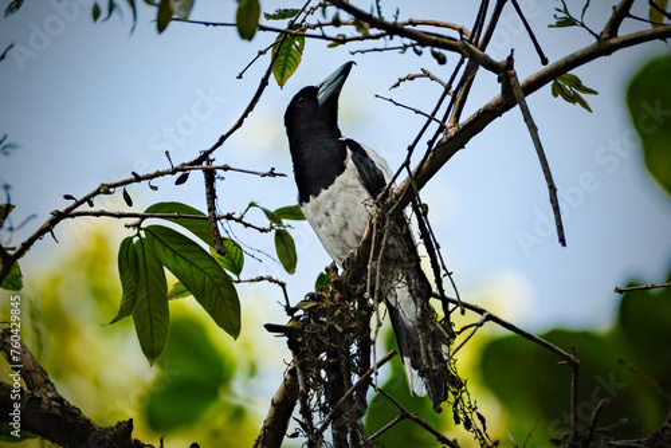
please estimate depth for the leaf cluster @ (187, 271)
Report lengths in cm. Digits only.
75.9
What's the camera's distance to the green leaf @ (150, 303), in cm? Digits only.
76.8
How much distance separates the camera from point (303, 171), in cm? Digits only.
100.0
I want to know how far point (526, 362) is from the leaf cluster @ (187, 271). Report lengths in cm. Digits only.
40.2
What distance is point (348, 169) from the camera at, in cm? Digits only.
97.5
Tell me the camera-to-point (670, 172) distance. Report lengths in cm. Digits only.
99.0
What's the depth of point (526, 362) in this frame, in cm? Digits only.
99.4
